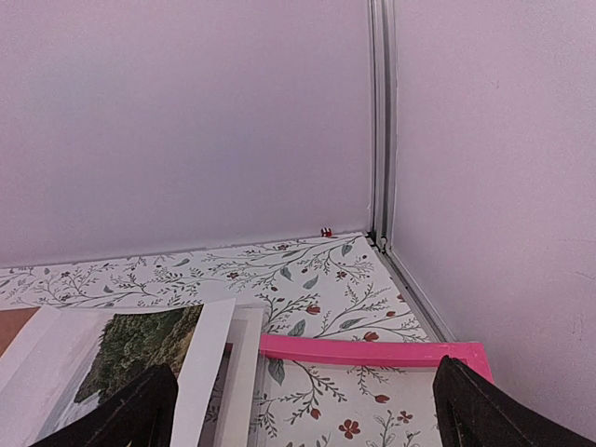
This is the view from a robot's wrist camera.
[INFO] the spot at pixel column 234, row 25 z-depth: 0.376 m.
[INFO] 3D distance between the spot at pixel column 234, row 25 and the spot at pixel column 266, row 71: 0.083 m.
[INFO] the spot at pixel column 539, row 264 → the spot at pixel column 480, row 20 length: 0.216 m.
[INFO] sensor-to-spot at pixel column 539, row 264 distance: 0.198 m.
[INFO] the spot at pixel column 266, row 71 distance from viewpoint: 0.411 m.
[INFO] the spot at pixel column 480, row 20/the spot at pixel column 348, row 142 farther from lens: The spot at pixel column 348, row 142.
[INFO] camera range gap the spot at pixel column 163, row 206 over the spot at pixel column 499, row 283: 0.214 m.
